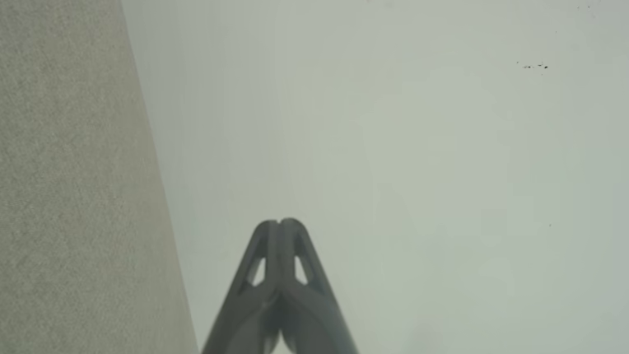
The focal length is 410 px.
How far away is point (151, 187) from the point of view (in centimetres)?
35.9

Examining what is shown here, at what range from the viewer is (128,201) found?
0.304 m

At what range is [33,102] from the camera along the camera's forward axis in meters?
0.195

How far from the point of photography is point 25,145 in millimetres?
188

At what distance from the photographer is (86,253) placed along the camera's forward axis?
240 mm

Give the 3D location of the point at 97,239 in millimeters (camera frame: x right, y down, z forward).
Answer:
(-143, 41, 255)

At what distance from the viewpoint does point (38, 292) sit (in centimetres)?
19.4

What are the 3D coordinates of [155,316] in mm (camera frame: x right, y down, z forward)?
(-147, 129, 358)

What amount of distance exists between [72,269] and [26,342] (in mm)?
49

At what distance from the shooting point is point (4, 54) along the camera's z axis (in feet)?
0.577

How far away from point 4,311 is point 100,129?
0.432ft

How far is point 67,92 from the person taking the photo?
0.225 m

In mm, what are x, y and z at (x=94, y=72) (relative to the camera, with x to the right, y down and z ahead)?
(-142, -68, 256)

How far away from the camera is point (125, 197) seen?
301 mm
